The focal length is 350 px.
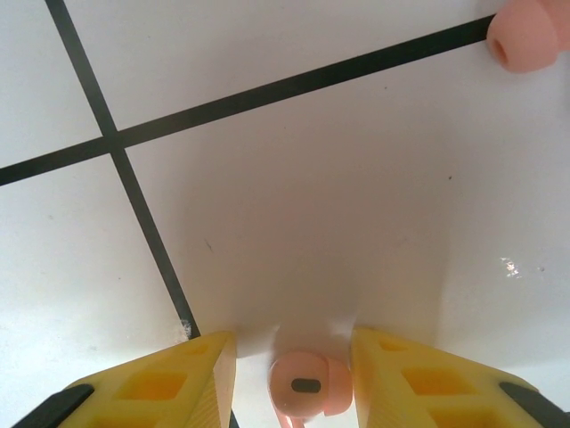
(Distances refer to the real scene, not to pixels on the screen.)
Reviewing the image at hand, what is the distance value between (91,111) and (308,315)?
71 mm

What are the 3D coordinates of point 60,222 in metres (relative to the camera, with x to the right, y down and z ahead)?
(-0.057, 0.001, 0.089)

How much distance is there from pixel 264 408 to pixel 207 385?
4.5 cm

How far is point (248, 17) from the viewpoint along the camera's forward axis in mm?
70

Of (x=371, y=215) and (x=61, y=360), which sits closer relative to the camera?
(x=371, y=215)

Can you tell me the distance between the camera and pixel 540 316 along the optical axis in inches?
3.35

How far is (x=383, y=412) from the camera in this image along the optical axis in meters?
0.065

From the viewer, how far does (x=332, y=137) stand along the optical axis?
7.6 cm

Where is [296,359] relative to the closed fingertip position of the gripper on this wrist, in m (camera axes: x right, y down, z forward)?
(0.001, 0.003, 0.000)

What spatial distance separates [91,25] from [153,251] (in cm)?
5.2

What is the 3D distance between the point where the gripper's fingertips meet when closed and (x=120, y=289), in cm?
4.9

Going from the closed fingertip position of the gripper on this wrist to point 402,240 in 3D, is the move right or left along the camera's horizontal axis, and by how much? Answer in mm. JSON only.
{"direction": "right", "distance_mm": 25}

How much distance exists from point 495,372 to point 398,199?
0.127 ft

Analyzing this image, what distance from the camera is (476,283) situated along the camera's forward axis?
84 mm

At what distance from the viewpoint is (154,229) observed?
8.7cm

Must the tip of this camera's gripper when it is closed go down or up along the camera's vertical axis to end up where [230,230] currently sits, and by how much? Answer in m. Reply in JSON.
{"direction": "up", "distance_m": 0.031}

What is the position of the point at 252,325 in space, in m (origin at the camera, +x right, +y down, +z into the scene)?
(-0.009, 0.029, 0.094)

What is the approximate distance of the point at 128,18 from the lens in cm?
7.2

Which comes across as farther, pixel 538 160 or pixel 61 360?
pixel 61 360

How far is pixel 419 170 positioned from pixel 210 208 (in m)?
0.048

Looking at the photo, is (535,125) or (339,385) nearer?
(535,125)

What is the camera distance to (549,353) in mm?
88

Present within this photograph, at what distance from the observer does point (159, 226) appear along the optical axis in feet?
0.285

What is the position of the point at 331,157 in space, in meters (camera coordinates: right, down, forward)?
(0.010, -0.013, 0.077)

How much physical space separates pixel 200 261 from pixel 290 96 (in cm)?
4.5
